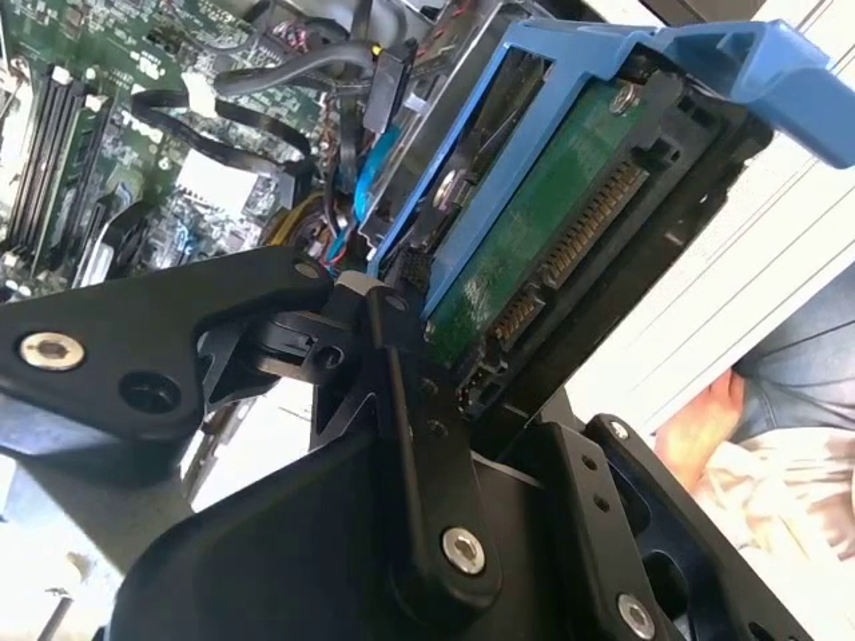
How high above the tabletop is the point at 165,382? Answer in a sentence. Its height is 30.1 centimetres.
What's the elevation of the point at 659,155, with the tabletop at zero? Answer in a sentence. Its height is 27.3 centimetres.
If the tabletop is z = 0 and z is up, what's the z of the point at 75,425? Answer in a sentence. It's 31.1 centimetres up.
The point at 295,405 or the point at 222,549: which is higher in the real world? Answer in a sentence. It's the point at 222,549.
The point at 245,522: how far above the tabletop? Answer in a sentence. Its height is 31.7 centimetres.
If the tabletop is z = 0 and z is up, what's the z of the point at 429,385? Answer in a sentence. Its height is 28.6 centimetres.
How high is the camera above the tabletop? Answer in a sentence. The camera is at 35.6 centimetres.
